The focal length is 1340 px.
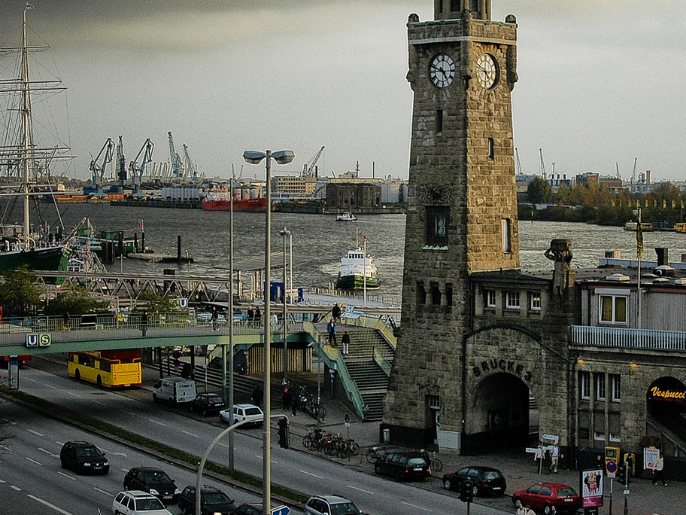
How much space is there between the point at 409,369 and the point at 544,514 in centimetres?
1699

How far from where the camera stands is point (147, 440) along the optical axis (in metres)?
66.8

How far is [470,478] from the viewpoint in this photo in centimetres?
5381

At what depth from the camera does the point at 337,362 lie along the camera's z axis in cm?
7798

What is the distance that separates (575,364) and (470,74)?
15435 mm

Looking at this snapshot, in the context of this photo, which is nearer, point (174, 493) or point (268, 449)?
point (268, 449)

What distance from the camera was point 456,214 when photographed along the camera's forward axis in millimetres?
66107

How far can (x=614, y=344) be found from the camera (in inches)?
2363

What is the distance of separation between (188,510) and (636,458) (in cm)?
2006

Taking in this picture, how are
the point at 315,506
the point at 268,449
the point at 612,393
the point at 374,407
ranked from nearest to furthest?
the point at 268,449, the point at 315,506, the point at 612,393, the point at 374,407

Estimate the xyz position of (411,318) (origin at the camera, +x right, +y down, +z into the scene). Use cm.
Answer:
(349, 309, 6778)

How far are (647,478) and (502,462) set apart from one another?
7.72 metres

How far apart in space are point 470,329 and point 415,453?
7858mm

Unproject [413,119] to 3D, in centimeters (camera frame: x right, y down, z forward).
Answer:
(358, -703, 6796)

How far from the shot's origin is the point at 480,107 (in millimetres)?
66517

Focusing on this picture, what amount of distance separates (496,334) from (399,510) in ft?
45.4

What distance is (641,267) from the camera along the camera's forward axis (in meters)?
67.9

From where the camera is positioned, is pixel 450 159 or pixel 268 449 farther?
pixel 450 159

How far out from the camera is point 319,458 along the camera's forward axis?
210 ft

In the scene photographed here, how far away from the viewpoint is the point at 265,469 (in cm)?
3991

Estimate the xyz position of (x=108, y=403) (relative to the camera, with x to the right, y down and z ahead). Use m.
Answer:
(-13.39, 8.38, 79.01)

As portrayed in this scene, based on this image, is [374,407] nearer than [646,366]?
No

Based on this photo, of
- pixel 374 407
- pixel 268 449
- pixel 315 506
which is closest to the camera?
pixel 268 449
